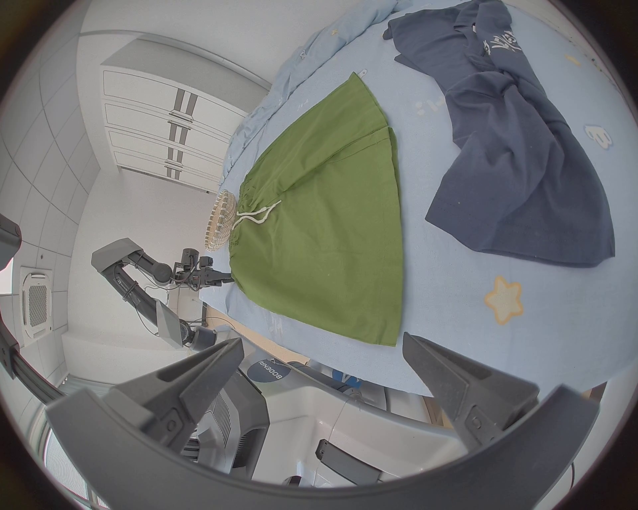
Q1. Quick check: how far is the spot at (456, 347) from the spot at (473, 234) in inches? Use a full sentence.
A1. The vector from the spot at (456, 347) to the spot at (473, 234) has a length of 3.9 inches.

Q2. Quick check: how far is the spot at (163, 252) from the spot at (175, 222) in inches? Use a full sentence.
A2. The vector from the spot at (163, 252) to the spot at (175, 222) has a length of 21.0 inches.

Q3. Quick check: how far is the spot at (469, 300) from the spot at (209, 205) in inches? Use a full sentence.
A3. The vector from the spot at (469, 300) to the spot at (209, 205) has a length of 121.7 inches.

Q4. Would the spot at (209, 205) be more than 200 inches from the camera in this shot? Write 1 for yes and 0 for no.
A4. 0

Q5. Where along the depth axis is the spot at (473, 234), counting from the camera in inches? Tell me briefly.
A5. The spot at (473, 234) sits 4.4 inches from the camera.

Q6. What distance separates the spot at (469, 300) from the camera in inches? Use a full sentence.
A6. The spot at (469, 300) appears at a camera distance of 4.6 inches.

